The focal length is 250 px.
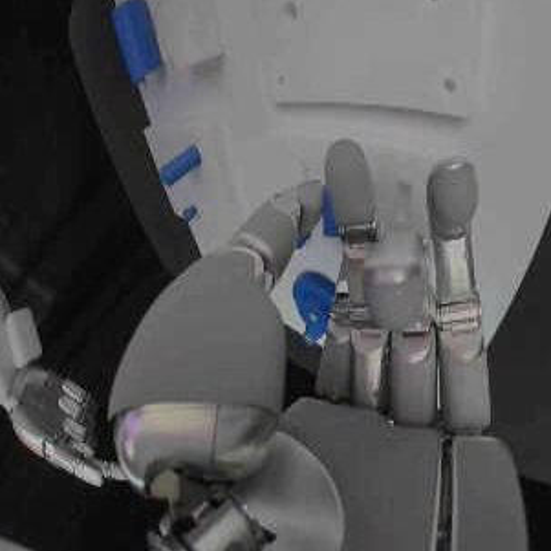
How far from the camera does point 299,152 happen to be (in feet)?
0.479

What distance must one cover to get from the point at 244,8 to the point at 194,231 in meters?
0.251

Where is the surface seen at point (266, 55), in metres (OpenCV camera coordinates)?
(-0.008, -0.102, 0.123)

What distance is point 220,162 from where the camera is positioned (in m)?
0.202

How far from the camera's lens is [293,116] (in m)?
0.143

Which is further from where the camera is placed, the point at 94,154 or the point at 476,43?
the point at 94,154

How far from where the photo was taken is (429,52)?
73mm

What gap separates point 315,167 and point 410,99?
6.6 centimetres

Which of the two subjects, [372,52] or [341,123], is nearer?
[372,52]

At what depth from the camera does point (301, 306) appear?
0.225 metres

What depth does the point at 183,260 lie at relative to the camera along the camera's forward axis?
1.506ft

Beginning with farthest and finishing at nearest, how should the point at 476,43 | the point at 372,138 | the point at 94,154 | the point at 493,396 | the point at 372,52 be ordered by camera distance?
the point at 94,154 > the point at 493,396 > the point at 372,138 > the point at 372,52 > the point at 476,43

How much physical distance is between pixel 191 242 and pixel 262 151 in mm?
243

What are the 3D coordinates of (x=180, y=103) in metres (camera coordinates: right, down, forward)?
(-0.095, -0.129, 0.209)

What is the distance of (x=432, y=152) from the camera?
0.099 meters

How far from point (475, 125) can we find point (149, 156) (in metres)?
0.373

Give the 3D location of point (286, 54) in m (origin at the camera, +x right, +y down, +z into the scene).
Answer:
(0.003, -0.097, 0.115)

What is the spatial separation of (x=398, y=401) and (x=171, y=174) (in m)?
0.204

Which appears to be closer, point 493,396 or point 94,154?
point 493,396

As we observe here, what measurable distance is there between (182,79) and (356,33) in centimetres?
16.7

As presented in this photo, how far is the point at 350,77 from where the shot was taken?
102mm

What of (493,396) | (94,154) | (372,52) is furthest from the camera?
(94,154)

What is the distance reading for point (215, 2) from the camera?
0.127 metres
